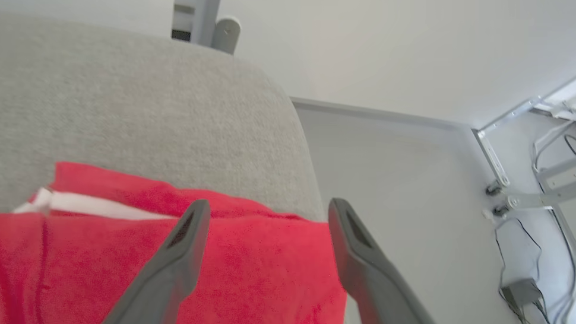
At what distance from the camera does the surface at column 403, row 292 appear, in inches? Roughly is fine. 3
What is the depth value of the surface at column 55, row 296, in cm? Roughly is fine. 13
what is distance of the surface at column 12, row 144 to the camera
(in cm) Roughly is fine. 19
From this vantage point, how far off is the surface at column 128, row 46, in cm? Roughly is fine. 27
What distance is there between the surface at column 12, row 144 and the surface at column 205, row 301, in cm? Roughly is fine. 18
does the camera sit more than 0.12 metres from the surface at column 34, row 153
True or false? True.
